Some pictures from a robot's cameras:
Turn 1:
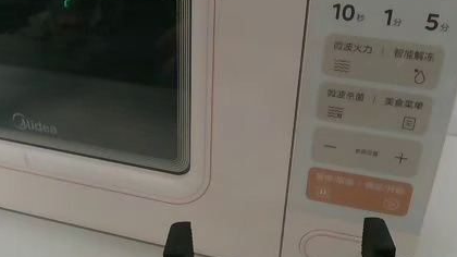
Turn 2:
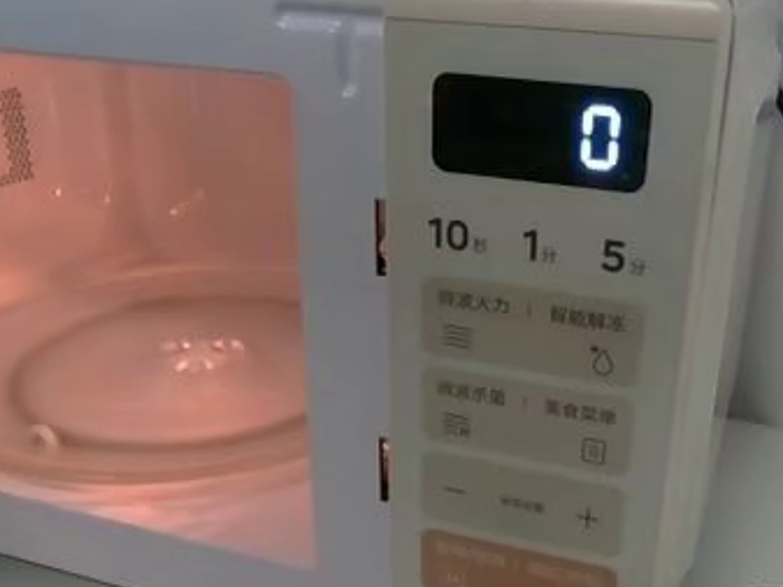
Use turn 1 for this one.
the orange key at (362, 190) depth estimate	24.7 centimetres
